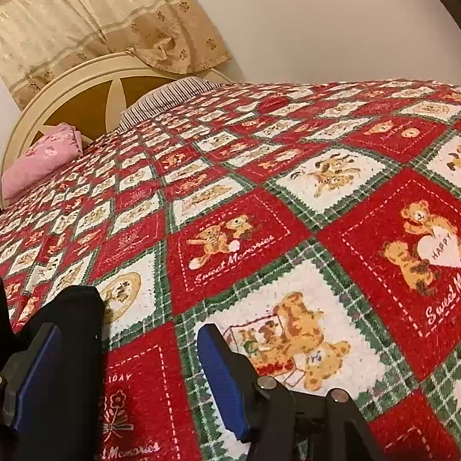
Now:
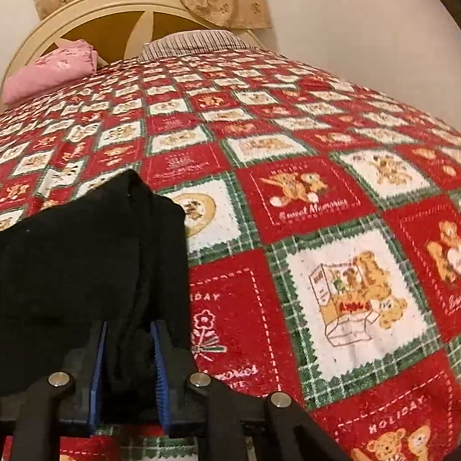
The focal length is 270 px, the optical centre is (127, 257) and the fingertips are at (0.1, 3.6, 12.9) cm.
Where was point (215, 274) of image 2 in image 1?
[130, 354]
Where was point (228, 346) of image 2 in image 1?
[135, 424]
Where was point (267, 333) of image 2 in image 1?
[170, 410]
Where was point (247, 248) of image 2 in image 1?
[159, 323]
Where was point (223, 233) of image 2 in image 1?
[141, 311]
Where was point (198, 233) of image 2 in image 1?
[122, 315]
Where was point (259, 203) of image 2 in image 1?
[178, 271]
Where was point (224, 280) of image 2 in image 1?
[136, 360]
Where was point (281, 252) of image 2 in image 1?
[190, 321]
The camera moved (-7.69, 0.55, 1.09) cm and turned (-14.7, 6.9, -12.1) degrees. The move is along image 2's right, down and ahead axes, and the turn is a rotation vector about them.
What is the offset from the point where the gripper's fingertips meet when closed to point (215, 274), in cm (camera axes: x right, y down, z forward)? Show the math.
Same point in image 1: (130, 354)
Lens distortion: small
Without the rotation = (130, 354) rotated by (14.7, -6.9, 12.1) degrees = (86, 277)
Disparity in x = 86 - 215 = -129 px
Pixels from centre = 86 - 127 = -41 px
Depth = (focal length · move right - pixels from centre · move ahead) / disparity = (270 · (-7.69) - (-41) · 1.09) / (-129) = (-2076.3 - (-44.69)) / (-129) = -2031.61 / (-129) = 15.7 cm
Right of the camera ≈ 5.4 cm
Down from the camera ≈ 1.0 cm
Offset = (right, down, depth) - fingertips = (5.4, 1.0, 15.7) - (0.1, 3.6, 12.9) = (5.3, -2.6, 2.8) cm
Between the fingers? no
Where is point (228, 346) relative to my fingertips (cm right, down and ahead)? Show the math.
Same point in image 1: (135, 424)
Lens distortion: too large to triangulate
Estimated depth ≈ 12.4 cm
Right of the camera ≈ 5.1 cm
Down from the camera ≈ 4.5 cm
Offset = (right, down, depth) - fingertips = (5.1, 4.5, 12.4) - (0.1, 3.6, 12.9) = (5.0, 0.9, -0.5) cm
Between the fingers? no
